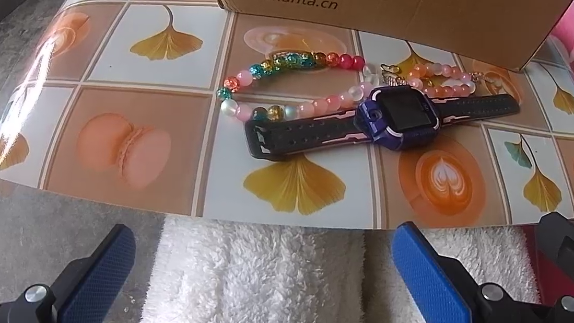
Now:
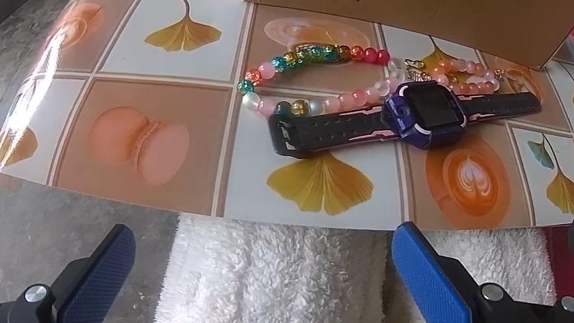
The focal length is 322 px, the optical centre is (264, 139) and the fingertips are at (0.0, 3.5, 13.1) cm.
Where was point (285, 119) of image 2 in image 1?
[260, 124]
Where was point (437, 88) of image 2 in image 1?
[411, 92]
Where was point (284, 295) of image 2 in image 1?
[262, 291]
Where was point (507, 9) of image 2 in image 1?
[483, 12]
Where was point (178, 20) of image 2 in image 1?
[162, 29]
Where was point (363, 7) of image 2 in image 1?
[340, 14]
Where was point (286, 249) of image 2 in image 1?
[263, 247]
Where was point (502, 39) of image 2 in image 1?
[480, 43]
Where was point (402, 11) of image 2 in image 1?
[379, 18]
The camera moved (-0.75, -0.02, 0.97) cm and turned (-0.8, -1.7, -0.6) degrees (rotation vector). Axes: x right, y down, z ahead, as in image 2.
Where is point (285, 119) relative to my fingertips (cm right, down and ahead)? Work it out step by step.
Match in image 1: (260, 124)
Lens distortion: small
Corrected for the turn = (260, 124) rotated by (0.8, 1.7, 0.6) degrees = (270, 119)
Disparity in x = 270 - 285 = -15 px
Pixels from centre = 270 - 264 = 6 px
Depth = (focal length × move right - pixels from centre × move ahead) / disparity = (322 × (-0.75) - 6 × 0.97) / (-15) = (-241.5 - 5.82) / (-15) = -247.32 / (-15) = 16.5 cm
Right of the camera = (x - centre x) × depth / focal length = (285 - 264) × 16.5 / 322 = 1.1 cm
Down from the camera = (y - centre y) × depth / focal length = (119 - 139) × 16.5 / 322 = -1.0 cm
From the fingertips = (right, down, depth) - fingertips = (1.1, -1.0, 16.5) - (0.0, 3.5, 13.1) = (1.1, -4.5, 3.4) cm
Between the fingers? no
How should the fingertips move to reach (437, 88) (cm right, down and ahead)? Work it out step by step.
Match in image 1: (411, 92)
Lens distortion: too large to triangulate
Estimated depth ≈ 17.9 cm
Right of the camera ≈ 10.9 cm
Down from the camera ≈ -3.2 cm
From the fingertips = (right, down, depth) - fingertips = (10.9, -3.2, 17.9) - (0.0, 3.5, 13.1) = (10.9, -6.7, 4.8) cm
Between the fingers? no
